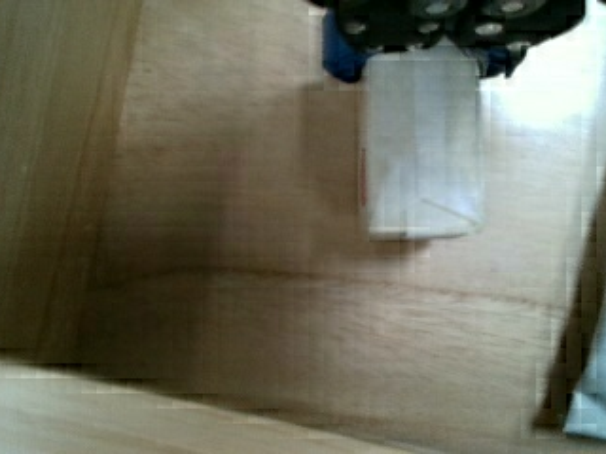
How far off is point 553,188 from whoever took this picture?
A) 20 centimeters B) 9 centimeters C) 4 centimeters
A
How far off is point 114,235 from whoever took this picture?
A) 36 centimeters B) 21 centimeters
B
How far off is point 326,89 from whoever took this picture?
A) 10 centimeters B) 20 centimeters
B
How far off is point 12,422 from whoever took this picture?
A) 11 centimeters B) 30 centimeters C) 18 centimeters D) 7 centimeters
A
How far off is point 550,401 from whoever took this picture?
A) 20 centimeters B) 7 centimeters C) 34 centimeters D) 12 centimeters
A
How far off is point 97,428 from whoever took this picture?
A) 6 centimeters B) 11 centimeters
B
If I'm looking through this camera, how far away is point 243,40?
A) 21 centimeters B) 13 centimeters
A
